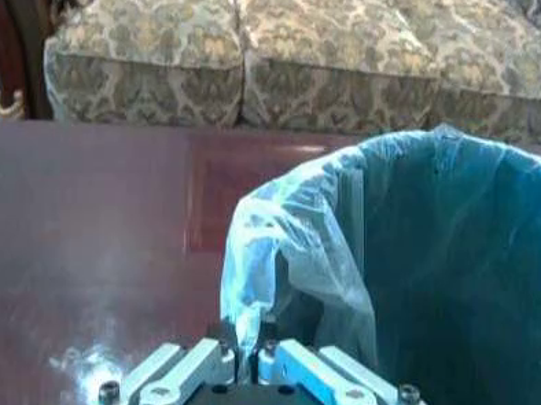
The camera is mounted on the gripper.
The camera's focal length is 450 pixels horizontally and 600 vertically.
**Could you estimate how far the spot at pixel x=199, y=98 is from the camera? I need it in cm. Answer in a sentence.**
Relative to the camera, the spot at pixel x=199, y=98 sits at a depth of 117.7 cm.

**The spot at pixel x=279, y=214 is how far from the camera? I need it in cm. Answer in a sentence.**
The camera is separated from the spot at pixel x=279, y=214 by 25.6 cm.

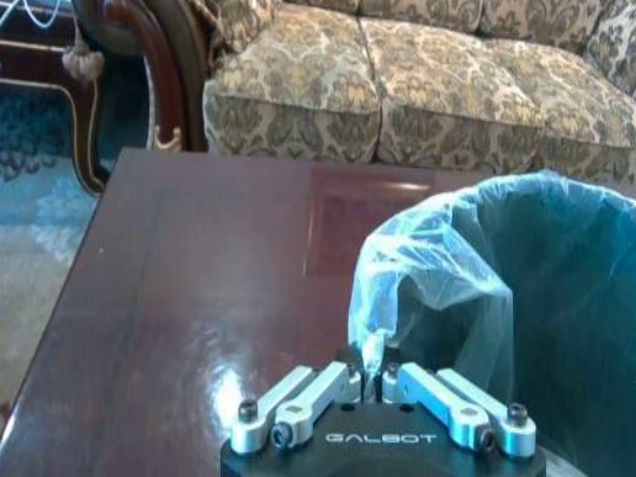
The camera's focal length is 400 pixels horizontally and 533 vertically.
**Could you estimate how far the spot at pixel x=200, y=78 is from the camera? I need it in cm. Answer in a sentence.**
Relative to the camera, the spot at pixel x=200, y=78 sits at a depth of 116.6 cm.

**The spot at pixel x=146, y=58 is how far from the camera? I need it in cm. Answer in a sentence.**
The camera is separated from the spot at pixel x=146, y=58 by 112.7 cm.

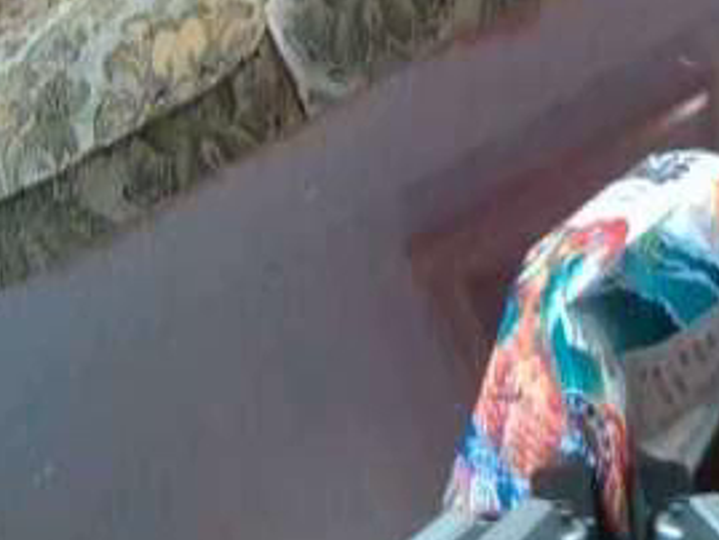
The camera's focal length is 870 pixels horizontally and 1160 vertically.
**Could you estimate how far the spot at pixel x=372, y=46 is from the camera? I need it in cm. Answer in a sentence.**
Relative to the camera, the spot at pixel x=372, y=46 sits at a depth of 82.6 cm.

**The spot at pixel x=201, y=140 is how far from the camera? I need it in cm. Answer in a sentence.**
The camera is separated from the spot at pixel x=201, y=140 by 86.7 cm.

